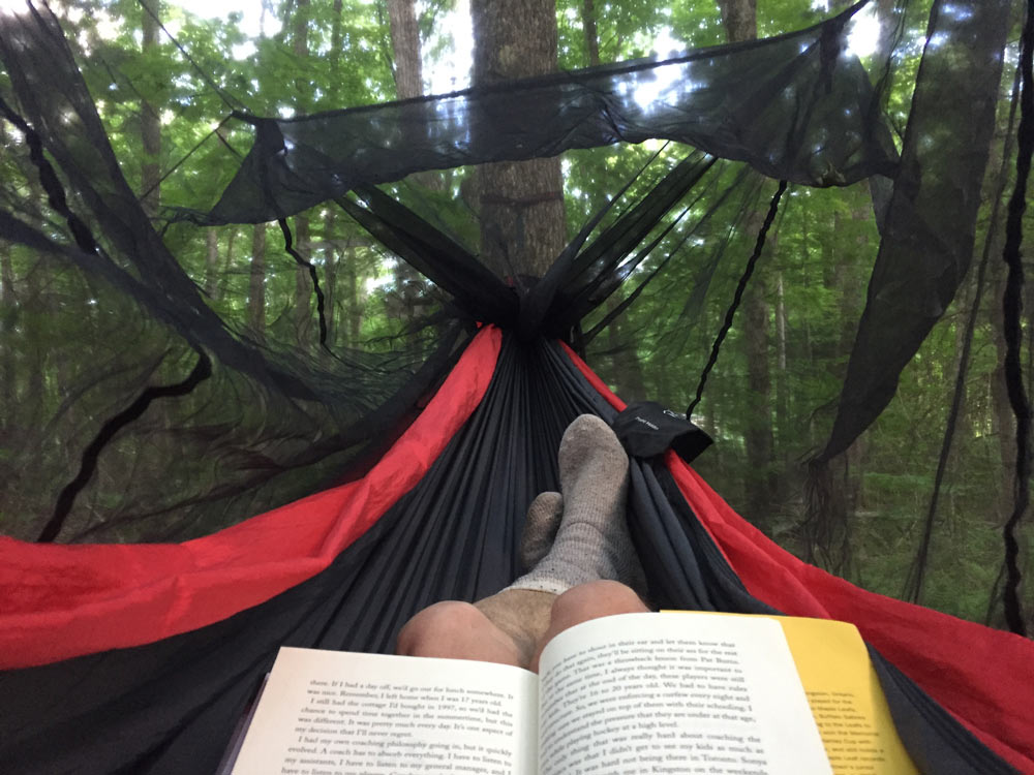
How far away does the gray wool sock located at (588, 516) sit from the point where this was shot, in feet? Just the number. 4.1
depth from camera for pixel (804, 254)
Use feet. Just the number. 4.5
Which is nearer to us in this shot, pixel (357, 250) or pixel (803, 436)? pixel (803, 436)
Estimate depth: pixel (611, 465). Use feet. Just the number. 4.3
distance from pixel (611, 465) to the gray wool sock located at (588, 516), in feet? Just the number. 0.4
